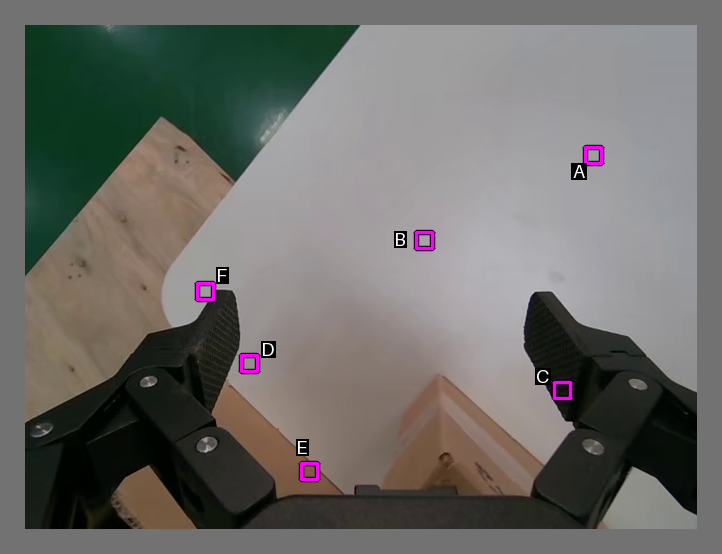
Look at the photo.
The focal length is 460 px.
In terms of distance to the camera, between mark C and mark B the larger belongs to mark B.
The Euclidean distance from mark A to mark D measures 35.9 centimeters.
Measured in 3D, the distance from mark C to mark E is 32.5 centimeters.
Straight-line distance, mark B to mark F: 20.9 centimeters.
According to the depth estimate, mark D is 42.5 centimeters from the camera.
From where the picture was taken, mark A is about 39.8 centimeters away.
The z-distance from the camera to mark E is 40.6 centimeters.
